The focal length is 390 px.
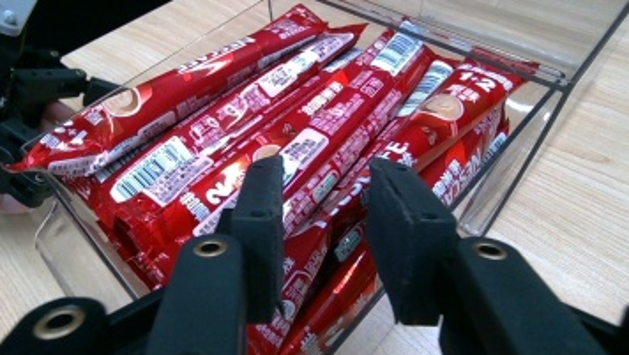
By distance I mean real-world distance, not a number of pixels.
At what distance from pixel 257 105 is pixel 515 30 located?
0.264 metres

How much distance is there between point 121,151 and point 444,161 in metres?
0.118

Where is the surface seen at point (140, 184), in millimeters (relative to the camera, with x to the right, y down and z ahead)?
(-63, 3, 136)

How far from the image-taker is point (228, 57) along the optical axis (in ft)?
0.536

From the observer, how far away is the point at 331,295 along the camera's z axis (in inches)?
4.10

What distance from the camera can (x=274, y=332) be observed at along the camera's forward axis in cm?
9.3

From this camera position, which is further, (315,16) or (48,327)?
(315,16)

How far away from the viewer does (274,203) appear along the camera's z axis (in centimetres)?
7.6

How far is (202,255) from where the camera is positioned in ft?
0.216

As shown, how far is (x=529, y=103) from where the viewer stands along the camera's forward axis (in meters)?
0.154

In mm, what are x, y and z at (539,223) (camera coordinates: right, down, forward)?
(130, 27, 228)

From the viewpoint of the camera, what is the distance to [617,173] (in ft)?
0.814

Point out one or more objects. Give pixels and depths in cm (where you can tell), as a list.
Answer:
- clear box [541, 133]
- red sachets [292, 124]: 14.1 cm

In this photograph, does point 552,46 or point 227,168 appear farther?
point 552,46

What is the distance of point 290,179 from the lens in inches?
4.87

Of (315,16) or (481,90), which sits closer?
(481,90)

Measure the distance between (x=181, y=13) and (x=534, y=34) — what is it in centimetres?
33.3

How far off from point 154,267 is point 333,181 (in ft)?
0.207
